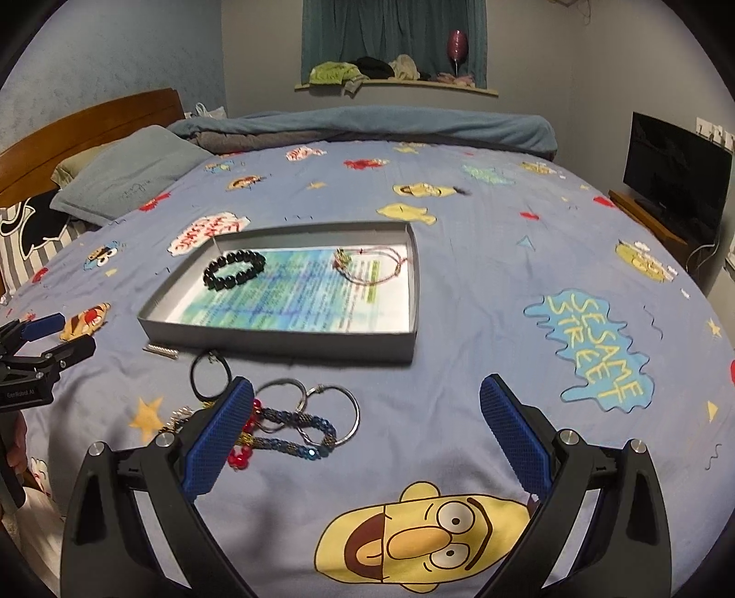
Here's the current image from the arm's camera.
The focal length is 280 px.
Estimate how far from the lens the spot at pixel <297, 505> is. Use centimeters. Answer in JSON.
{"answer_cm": 13.8}
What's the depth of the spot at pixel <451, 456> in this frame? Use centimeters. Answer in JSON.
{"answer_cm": 15.5}
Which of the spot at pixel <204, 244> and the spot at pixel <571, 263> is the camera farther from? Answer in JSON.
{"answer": "spot at pixel <204, 244>"}
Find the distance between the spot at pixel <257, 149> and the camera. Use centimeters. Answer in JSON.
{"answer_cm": 103.5}
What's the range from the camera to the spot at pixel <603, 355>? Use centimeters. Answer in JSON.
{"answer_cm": 19.7}
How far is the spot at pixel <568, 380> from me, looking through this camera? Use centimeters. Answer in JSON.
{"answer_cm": 18.8}
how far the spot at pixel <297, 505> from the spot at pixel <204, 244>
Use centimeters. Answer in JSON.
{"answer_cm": 36.4}
